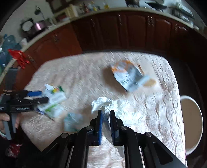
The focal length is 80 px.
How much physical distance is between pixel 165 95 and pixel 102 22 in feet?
4.062

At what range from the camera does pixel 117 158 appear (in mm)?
103

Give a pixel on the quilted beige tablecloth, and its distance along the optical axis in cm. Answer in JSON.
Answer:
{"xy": [80, 72], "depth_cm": 31.5}

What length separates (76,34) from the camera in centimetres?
118.6

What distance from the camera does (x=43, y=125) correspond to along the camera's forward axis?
0.608ft

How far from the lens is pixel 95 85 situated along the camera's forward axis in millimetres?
252

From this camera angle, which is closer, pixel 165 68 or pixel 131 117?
pixel 131 117

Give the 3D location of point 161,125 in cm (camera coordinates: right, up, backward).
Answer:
(12.9, -8.9, -12.8)

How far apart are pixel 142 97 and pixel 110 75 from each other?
12.3 cm

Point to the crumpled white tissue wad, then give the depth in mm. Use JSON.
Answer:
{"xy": [110, 103], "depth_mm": 155}

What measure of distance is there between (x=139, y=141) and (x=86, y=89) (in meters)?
0.216

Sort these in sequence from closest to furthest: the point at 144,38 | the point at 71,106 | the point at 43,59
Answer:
the point at 71,106, the point at 43,59, the point at 144,38

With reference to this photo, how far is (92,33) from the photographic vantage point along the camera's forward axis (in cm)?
112.7

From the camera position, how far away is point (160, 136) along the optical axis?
11.1cm

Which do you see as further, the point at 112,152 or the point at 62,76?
the point at 62,76

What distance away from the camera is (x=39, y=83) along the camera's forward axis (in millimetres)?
353

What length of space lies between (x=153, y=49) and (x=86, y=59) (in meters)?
1.225

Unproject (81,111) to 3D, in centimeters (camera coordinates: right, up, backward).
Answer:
(-6.0, -7.3, -20.4)

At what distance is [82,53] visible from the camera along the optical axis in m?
1.475
